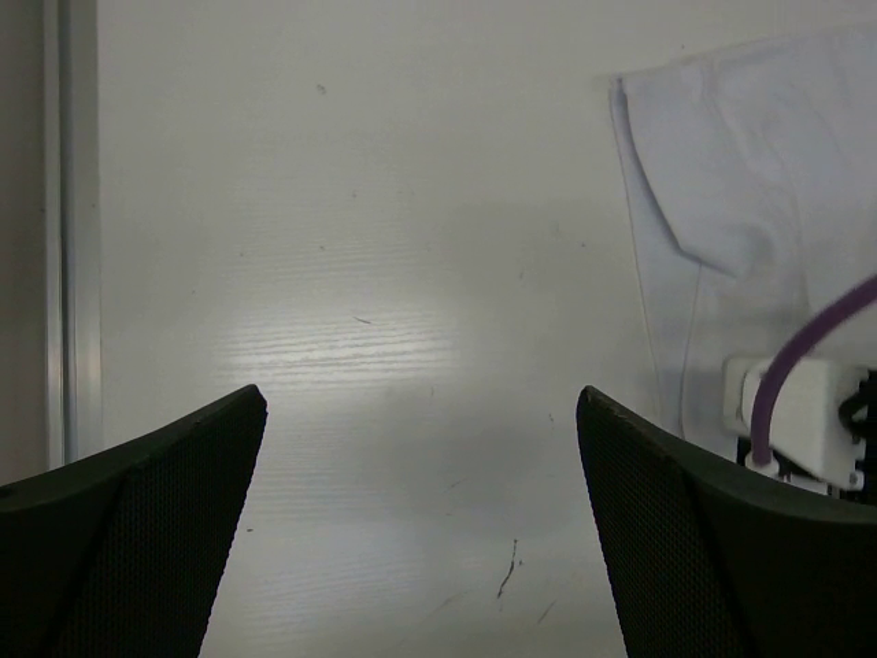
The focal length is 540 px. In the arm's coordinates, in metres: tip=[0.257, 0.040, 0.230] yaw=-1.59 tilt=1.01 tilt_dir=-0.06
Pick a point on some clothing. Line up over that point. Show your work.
Clothing: at (740, 165)
Spot straight below the gripper: (409, 399)
Gap right in the image ≈ 0.246 m
Gap up in the image ≈ 0.177 m
Image right, in the arm's axes = (cos(yaw), sin(yaw)) = (cos(-1.59), sin(-1.59)) = (-0.019, -1.000)
Image up, in the arm's axes = (-sin(yaw), cos(yaw)) = (1.000, -0.019)
Move = gap right × image right + gap up × image up = 0.246 × (-0.019, -1.000) + 0.177 × (1.000, -0.019) = (0.172, -0.249) m
Goal = tip + move = (0.257, 0.040) + (0.172, -0.249) = (0.429, -0.209) m
Length of the move = √(0.172² + (-0.249)²) = 0.303 m
Lined up before moving (within 0.02 m)? 0.303 ≥ 0.02, so no
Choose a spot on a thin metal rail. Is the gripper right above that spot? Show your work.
Thin metal rail: at (76, 233)
Spot straight below the gripper: (409, 399)
Gap right in the image ≈ -0.228 m
Gap up in the image ≈ 0.110 m
Image right, in the arm's axes = (cos(yaw), sin(yaw)) = (cos(-1.59), sin(-1.59)) = (-0.019, -1.000)
Image up, in the arm's axes = (-sin(yaw), cos(yaw)) = (1.000, -0.019)
Move = gap right × image right + gap up × image up = -0.228 × (-0.019, -1.000) + 0.110 × (1.000, -0.019) = (0.114, 0.226) m
Goal = tip + move = (0.257, 0.040) + (0.114, 0.226) = (0.371, 0.266) m
Length of the move = √(0.114² + 0.226²) = 0.253 m
Lined up (within 0.02 m)? 0.253 ≥ 0.02, so no
